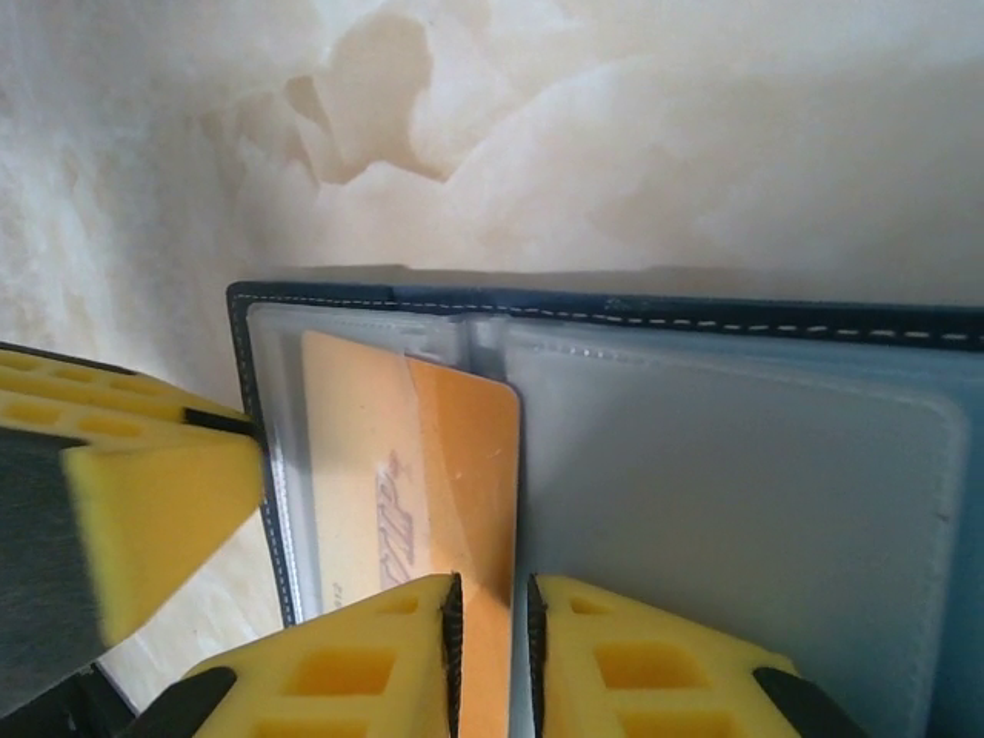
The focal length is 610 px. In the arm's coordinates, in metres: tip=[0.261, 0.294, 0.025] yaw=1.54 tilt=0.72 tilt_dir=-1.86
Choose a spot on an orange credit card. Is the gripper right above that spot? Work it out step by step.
Orange credit card: pixel (408, 462)
Spot straight below the gripper: (519, 586)
Gap right in the picture ≈ -0.025 m
Gap up in the picture ≈ 0.014 m
Picture right, in the arm's axes = (cos(yaw), sin(yaw)) = (cos(1.54), sin(1.54)) = (0.031, 1.000)
Picture up, in the arm's axes = (-sin(yaw), cos(yaw)) = (-1.000, 0.031)
Move = gap right × picture right + gap up × picture up = -0.025 × (0.031, 1.000) + 0.014 × (-1.000, 0.031) = (-0.015, -0.025) m
New position = tip + move = (0.261, 0.294) + (-0.015, -0.025) = (0.246, 0.269) m
Distance to move = √((-0.015)² + (-0.025)²) = 0.029 m
Lined up (within 0.02 m)? 0.029 ≥ 0.02, so no
